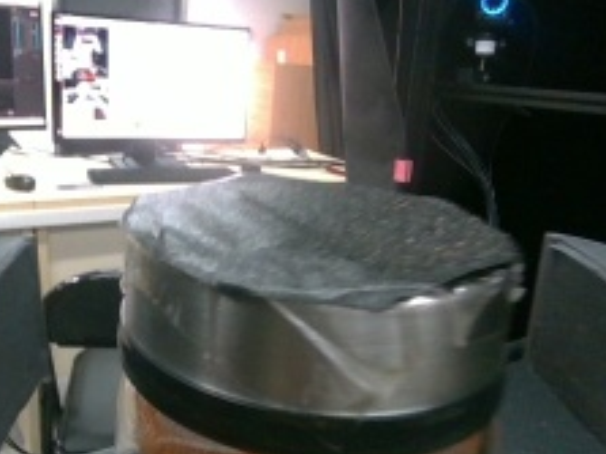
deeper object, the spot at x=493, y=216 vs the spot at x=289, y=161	the spot at x=289, y=161
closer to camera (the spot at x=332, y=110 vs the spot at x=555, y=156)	the spot at x=555, y=156
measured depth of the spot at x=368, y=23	5 ft
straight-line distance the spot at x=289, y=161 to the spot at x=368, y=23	2 ft
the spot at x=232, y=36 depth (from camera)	6 ft
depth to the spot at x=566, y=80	4 ft
